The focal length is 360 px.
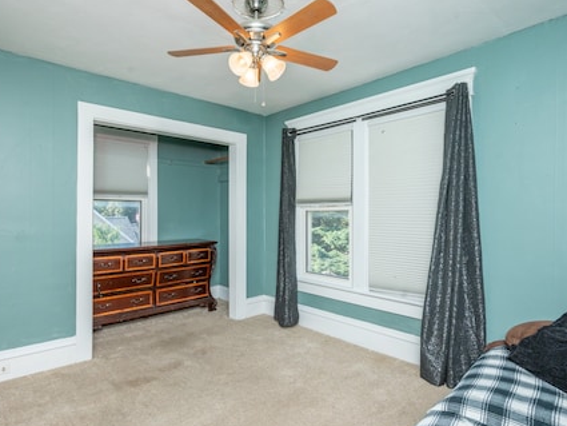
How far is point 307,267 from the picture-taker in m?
4.20

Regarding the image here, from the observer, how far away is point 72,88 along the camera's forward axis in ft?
9.76

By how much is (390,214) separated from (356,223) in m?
0.35

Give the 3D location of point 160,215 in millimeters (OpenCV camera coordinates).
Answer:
(-1718, 40, 4884)

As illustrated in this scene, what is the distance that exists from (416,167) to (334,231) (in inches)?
44.5

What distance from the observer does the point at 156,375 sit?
275cm

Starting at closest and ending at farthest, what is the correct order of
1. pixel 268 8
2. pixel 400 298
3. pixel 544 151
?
pixel 268 8, pixel 544 151, pixel 400 298

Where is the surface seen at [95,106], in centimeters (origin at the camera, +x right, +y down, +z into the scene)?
(-168, -94, 308)

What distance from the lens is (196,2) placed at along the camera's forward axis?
1434 millimetres

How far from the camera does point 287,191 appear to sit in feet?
13.5

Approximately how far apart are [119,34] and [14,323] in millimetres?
2350

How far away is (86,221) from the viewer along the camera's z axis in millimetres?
3027

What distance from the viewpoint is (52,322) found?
2872mm

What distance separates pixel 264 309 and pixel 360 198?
193 cm

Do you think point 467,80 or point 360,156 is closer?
point 467,80

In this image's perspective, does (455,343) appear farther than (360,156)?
No

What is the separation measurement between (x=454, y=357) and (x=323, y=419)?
1133 millimetres

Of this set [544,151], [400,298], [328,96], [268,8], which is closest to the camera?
[268,8]

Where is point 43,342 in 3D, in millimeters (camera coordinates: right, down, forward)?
(-1981, 1066, 2813)

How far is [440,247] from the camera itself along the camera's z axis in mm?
2861

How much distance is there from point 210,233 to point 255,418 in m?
3.48

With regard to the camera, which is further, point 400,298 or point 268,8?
point 400,298

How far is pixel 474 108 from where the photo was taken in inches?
111
